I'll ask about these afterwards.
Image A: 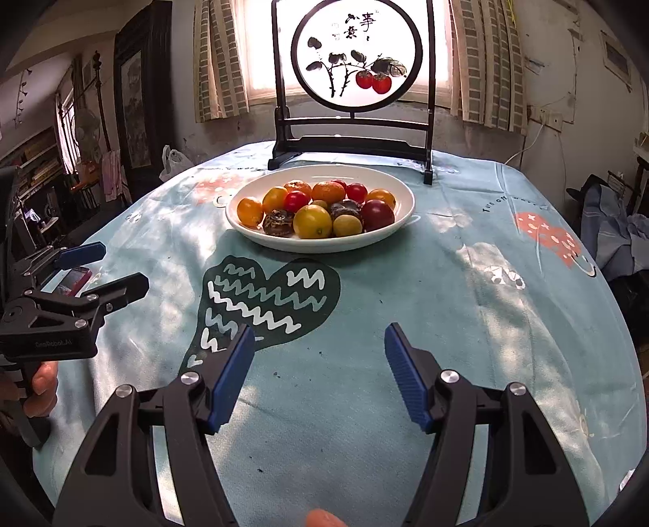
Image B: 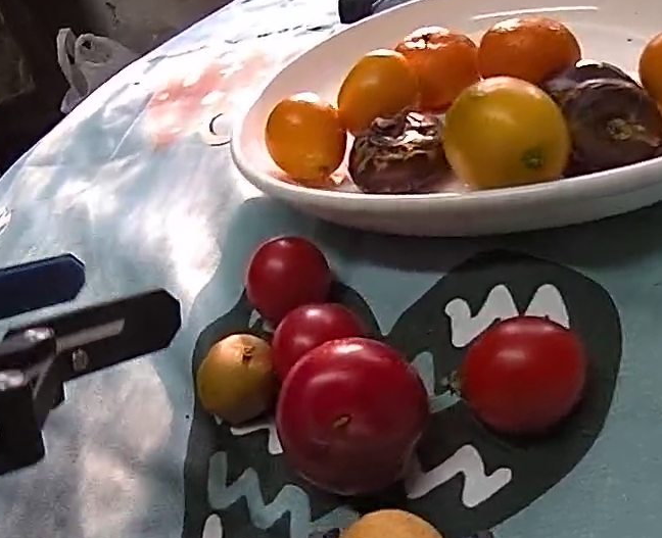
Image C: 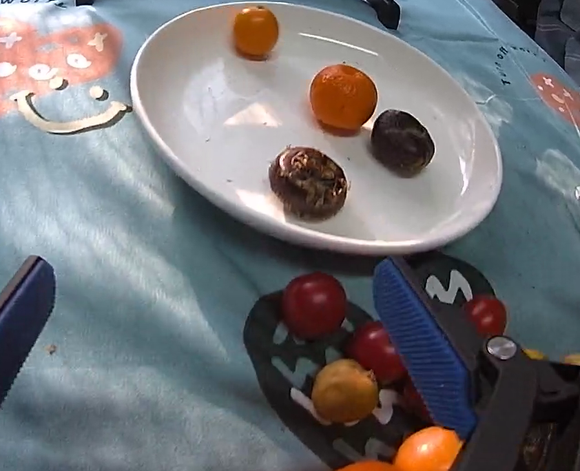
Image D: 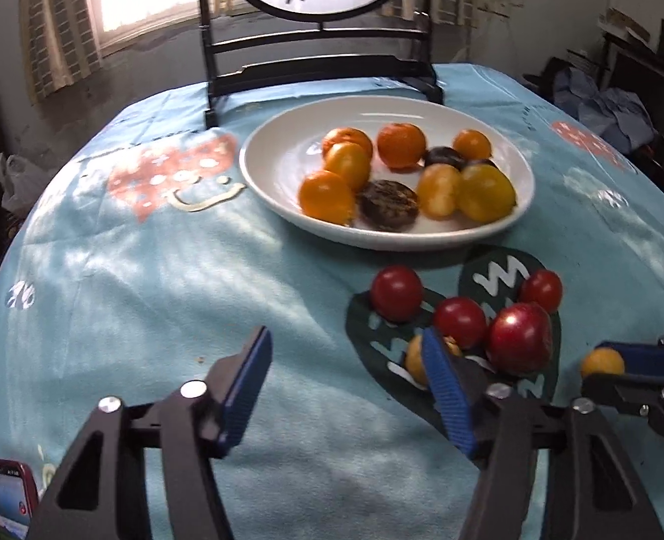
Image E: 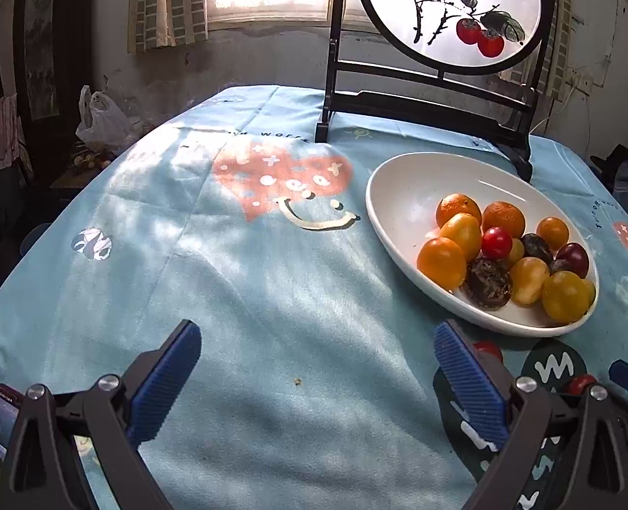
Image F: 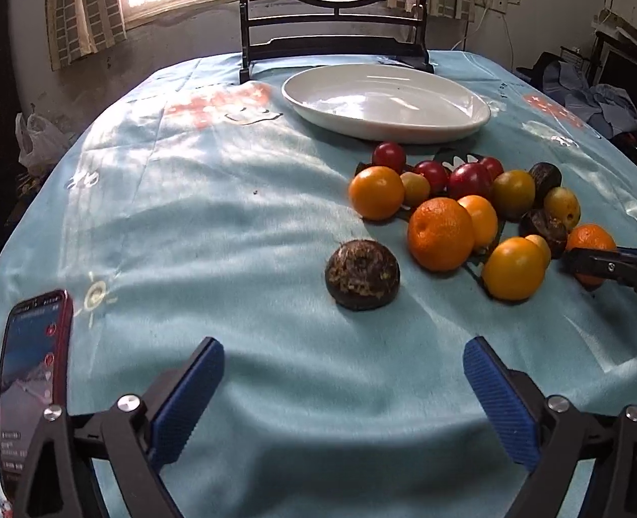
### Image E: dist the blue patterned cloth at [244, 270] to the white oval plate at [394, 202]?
157mm.

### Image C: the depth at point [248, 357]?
182mm.

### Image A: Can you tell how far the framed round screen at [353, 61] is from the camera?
392mm.

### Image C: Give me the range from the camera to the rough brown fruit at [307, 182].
215mm.

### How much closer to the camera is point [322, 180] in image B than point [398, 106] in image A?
640mm.

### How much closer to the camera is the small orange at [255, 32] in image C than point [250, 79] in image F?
163mm.

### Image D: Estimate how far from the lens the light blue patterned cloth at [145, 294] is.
181mm.

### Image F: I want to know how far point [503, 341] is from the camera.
150mm.

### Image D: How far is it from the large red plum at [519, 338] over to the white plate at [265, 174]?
219mm.

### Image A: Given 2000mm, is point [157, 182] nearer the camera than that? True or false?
True.

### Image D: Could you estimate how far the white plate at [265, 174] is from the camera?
243mm.

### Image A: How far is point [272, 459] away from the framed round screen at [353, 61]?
621mm.

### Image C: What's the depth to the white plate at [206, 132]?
249mm.

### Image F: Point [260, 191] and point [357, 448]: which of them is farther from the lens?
Point [260, 191].

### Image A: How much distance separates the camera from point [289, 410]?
146mm.

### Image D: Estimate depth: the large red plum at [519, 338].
126mm.

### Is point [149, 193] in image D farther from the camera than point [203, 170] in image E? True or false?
False.

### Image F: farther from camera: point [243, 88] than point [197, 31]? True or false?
False.

